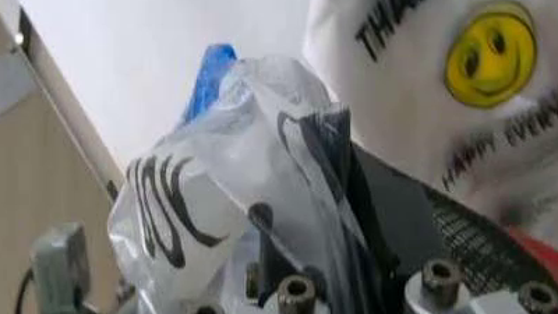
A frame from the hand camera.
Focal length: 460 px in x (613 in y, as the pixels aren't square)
The yellow smiley — how wide is it in reality? 7.2 cm
Looking at this photo, what's the depth of the yellow smiley? 39.5 cm
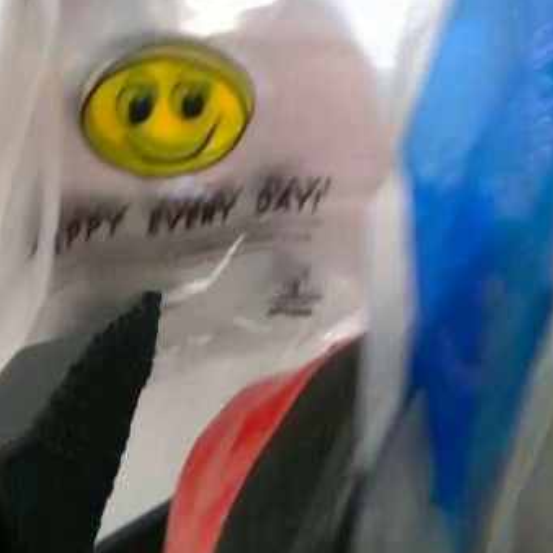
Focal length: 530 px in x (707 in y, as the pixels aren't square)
Looking at this photo, what's the depth of the yellow smiley? 35.7 cm
